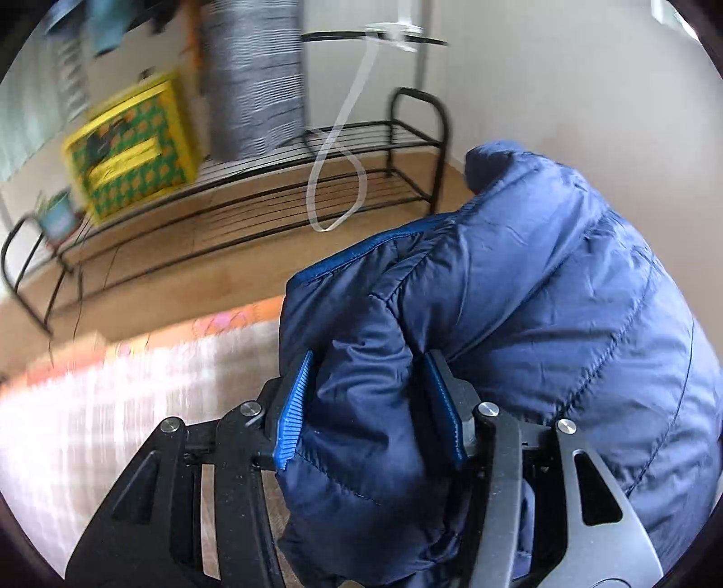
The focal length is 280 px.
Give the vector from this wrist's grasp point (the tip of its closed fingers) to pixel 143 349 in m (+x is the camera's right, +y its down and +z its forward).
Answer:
(-0.191, 0.021, 0.051)

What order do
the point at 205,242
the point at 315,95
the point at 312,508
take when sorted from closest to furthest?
the point at 312,508
the point at 205,242
the point at 315,95

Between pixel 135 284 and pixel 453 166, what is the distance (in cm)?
133.8

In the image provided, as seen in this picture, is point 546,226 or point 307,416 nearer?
point 307,416

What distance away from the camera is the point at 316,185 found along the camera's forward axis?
93.3 cm

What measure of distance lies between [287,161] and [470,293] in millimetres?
663

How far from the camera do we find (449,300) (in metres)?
0.11

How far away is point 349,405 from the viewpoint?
0.294ft

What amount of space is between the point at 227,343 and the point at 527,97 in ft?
3.39

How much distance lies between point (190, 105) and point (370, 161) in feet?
2.50

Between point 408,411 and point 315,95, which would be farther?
point 315,95

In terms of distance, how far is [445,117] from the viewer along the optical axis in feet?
2.00

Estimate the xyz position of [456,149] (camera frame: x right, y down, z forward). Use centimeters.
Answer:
(42.0, -61.4, 108.8)

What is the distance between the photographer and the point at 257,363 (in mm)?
185

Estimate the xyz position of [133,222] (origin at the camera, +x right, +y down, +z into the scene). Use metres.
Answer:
(-0.907, -0.254, 0.800)

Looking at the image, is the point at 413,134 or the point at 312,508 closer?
the point at 312,508

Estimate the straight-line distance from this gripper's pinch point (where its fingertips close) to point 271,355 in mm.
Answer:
91

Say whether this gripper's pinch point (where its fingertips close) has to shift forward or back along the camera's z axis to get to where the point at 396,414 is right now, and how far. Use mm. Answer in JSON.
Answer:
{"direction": "back", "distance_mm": 39}

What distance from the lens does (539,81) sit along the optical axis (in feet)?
1.83

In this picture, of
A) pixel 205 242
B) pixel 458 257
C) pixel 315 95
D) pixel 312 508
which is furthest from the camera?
pixel 315 95

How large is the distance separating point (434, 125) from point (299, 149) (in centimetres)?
80.3

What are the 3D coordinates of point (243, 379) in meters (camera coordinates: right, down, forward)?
(-0.084, 0.065, 0.175)

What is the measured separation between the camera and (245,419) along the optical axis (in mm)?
69

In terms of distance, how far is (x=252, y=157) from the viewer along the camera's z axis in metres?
0.42

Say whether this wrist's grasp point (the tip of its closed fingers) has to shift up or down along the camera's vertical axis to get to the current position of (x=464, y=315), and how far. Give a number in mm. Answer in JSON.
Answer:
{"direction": "up", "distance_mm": 22}

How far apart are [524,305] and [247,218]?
841 millimetres

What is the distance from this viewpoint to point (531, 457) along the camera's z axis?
6.0cm
